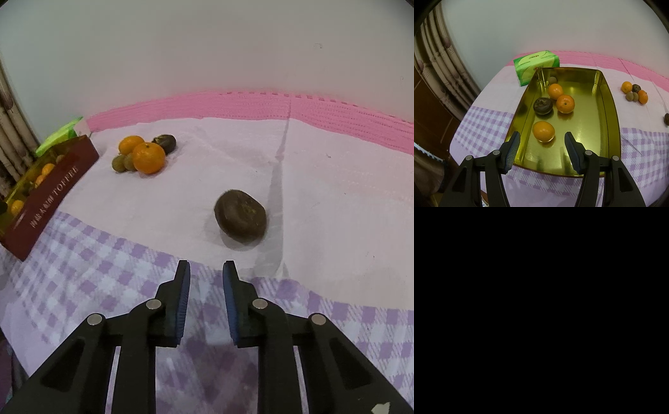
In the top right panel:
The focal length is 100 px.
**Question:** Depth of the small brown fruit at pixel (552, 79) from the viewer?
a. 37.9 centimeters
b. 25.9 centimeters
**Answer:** b

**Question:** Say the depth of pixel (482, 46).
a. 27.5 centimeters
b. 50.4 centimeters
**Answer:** b

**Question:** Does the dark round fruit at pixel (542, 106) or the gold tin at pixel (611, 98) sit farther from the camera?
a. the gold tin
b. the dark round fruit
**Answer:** b

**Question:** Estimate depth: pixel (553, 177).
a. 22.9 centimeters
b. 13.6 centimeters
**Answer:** b

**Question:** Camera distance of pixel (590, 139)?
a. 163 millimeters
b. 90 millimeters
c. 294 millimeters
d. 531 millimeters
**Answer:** a

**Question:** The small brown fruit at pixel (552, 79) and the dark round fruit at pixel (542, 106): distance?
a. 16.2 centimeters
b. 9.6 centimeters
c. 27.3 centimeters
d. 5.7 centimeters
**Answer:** b

